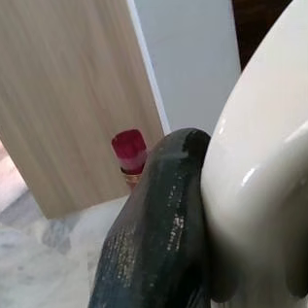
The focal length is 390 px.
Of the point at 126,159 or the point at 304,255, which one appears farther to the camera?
the point at 126,159

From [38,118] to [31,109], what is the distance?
0.104 ft

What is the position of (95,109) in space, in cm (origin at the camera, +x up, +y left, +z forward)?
(13.0, 16.4, 116.2)

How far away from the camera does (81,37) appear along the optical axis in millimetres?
1045

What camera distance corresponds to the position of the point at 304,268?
0.219ft

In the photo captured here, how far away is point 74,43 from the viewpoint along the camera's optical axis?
1.052m

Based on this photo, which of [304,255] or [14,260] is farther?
[14,260]

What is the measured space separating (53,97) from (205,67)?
1.940 ft

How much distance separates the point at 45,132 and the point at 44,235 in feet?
1.135

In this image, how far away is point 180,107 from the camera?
699 mm

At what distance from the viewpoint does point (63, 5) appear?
39.40 inches

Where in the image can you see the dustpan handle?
(283, 146)

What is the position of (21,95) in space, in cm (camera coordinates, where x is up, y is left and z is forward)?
(15.9, 35.4, 111.8)

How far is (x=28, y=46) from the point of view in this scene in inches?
41.22

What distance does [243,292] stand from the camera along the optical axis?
0.069 metres

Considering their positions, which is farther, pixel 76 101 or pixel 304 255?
pixel 76 101

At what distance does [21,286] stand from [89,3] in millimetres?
790

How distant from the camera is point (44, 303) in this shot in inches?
42.49
